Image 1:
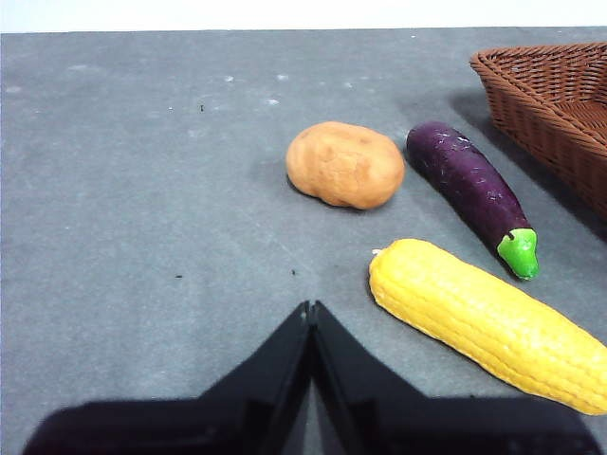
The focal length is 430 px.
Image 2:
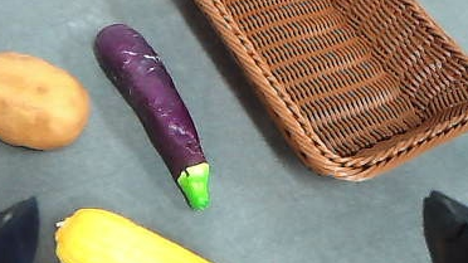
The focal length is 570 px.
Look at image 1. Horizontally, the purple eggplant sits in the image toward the right.
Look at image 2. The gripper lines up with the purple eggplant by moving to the left.
